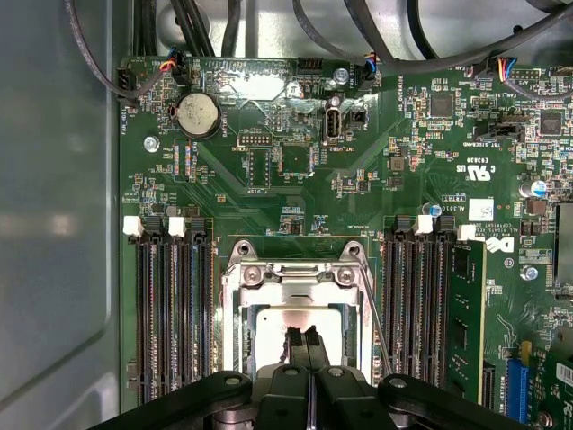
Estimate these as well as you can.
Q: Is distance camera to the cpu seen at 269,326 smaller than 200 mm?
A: yes
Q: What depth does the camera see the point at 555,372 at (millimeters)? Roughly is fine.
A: 158 mm
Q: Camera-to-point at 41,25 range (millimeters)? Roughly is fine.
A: 120 mm
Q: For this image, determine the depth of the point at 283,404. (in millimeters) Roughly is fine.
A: 92 mm
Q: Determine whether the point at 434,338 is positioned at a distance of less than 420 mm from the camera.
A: yes
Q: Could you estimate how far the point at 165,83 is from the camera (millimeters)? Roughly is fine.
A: 178 mm
